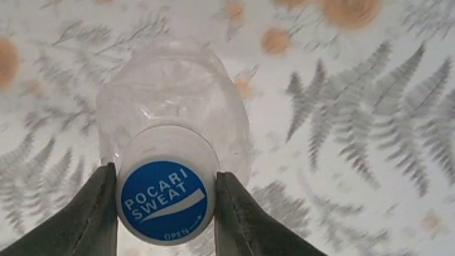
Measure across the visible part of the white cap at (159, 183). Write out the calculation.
Actual size ≈ 2.7 cm
Edge pixels: (117, 178), (214, 190)
Size in the image = √((214 − 117)² + (190 − 178)²) = 98 px
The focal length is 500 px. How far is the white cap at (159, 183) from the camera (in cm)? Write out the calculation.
Distance = focal length × actual size / size in the image = 500 × 2.7 / 98 = 13.8 cm
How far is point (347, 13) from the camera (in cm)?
33.8
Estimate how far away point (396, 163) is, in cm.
33.6
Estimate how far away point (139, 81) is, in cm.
21.0
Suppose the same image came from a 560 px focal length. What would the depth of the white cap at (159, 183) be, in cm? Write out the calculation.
Distance = focal length × actual size / size in the image = 560 × 2.7 / 98 = 15.4 cm
